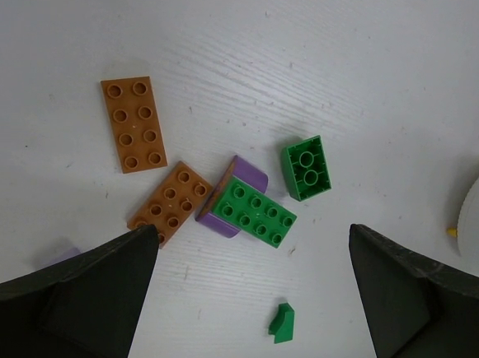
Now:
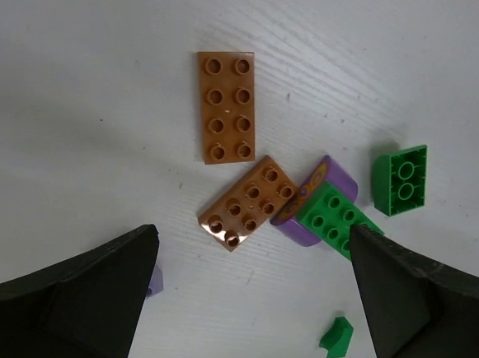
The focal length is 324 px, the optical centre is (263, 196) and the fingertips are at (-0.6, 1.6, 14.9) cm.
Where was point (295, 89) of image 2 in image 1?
[195, 102]
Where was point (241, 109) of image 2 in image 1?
[145, 123]
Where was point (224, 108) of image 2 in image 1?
[130, 124]
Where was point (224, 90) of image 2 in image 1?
[127, 110]
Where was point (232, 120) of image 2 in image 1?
[139, 133]
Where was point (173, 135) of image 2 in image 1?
[92, 152]
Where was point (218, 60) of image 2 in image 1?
[117, 86]
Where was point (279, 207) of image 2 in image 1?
[201, 205]
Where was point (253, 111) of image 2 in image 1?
[158, 124]
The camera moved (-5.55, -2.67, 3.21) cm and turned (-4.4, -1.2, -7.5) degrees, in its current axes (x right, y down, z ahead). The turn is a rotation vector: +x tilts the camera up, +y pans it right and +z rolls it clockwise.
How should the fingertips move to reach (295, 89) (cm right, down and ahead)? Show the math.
Same point in image 1: (195, 102)
Lens distortion: small
With the camera's turn undone = (195, 102) rotated by (4.4, 1.2, 7.5) degrees = (215, 67)
Disparity in x = 215 - 295 = -80 px
Pixels from centre = 215 - 263 = -48 px
Depth = (focal length × move right - pixels from centre × move ahead) / disparity = (324 × (-5.55) - (-48) × 3.21) / (-80) = (-1798.2 - (-154.08)) / (-80) = -1644.12 / (-80) = 20.6 cm
Right of the camera = (x - centre x) × depth / focal length = (295 - 263) × 20.6 / 324 = 2.0 cm
Down from the camera = (y - centre y) × depth / focal length = (89 - 196) × 20.6 / 324 = -6.8 cm
Offset = (right, down, depth) - fingertips = (2.0, -6.8, 20.6) - (-0.6, 1.6, 14.9) = (2.6, -8.4, 5.7) cm
Between the fingers? no
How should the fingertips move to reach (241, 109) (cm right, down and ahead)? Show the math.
Same point in image 1: (145, 123)
Lens distortion: small
With the camera's turn undone = (145, 123) rotated by (4.4, 1.2, 7.5) degrees = (162, 82)
Disparity in x = 162 - 241 = -79 px
Pixels from centre = 162 - 263 = -101 px
Depth = (focal length × move right - pixels from centre × move ahead) / disparity = (324 × (-5.55) - (-101) × 3.21) / (-79) = (-1798.2 - (-324.21)) / (-79) = -1473.99 / (-79) = 18.7 cm
Right of the camera = (x - centre x) × depth / focal length = (241 - 263) × 18.7 / 324 = -1.3 cm
Down from the camera = (y - centre y) × depth / focal length = (109 - 196) × 18.7 / 324 = -5.0 cm
Offset = (right, down, depth) - fingertips = (-1.3, -5.0, 18.7) - (-0.6, 1.6, 14.9) = (-0.7, -6.6, 3.8) cm
Between the fingers? no
